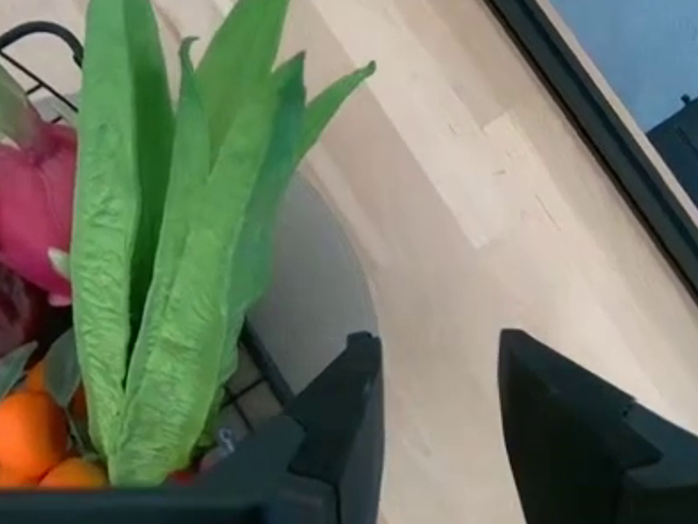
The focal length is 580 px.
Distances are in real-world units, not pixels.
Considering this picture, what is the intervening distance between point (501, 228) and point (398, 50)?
0.460 feet

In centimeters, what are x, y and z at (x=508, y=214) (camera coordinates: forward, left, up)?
(36.9, -10.5, 3.1)

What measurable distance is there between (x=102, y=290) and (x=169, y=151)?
0.194 feet

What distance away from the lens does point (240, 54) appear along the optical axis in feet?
0.614

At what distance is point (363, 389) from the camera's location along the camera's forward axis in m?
0.079

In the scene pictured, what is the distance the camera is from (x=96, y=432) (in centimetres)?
27.6

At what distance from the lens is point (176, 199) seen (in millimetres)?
179

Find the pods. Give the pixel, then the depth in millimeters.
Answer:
(174,251), 190 millimeters

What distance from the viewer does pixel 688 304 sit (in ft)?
1.148

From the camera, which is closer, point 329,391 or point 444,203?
point 329,391

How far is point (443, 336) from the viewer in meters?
0.363

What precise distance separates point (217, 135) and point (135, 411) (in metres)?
0.126

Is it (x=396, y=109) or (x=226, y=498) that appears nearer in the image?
(x=226, y=498)

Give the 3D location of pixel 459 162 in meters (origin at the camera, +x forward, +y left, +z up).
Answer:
(0.376, -0.073, 0.066)

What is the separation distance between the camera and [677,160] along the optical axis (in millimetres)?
661

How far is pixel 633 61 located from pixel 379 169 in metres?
1.005

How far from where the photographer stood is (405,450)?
0.357 metres

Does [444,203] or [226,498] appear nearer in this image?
[226,498]

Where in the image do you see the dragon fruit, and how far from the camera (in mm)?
(32, 196), 283 mm
